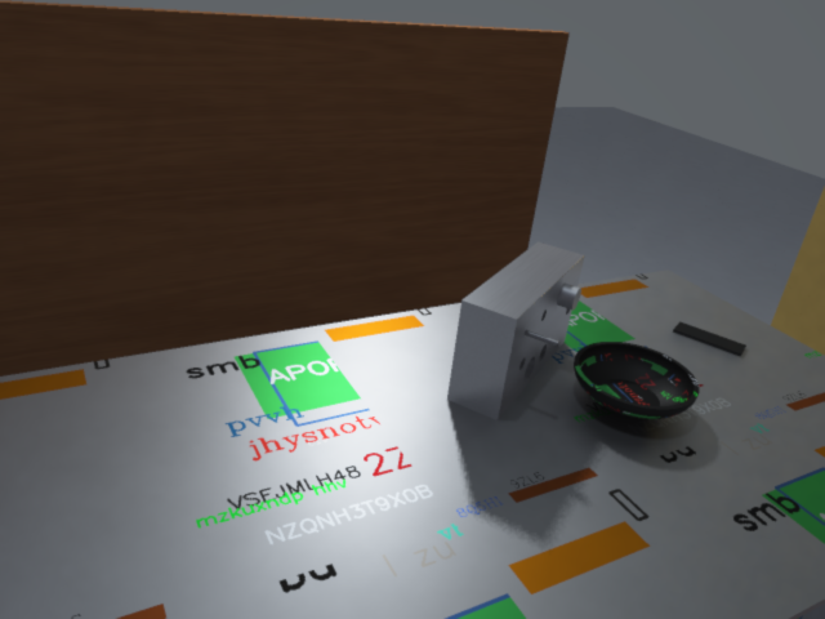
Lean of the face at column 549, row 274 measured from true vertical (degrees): 90
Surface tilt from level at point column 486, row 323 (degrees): 90
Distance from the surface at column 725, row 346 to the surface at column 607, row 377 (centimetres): 19.9
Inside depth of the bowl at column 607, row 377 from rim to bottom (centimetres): 2.9
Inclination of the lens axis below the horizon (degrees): 28
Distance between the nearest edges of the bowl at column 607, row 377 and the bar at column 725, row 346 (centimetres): 13.5
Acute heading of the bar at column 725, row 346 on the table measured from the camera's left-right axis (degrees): 36
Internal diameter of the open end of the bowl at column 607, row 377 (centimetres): 11.6
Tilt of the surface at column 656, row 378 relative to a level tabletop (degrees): 37
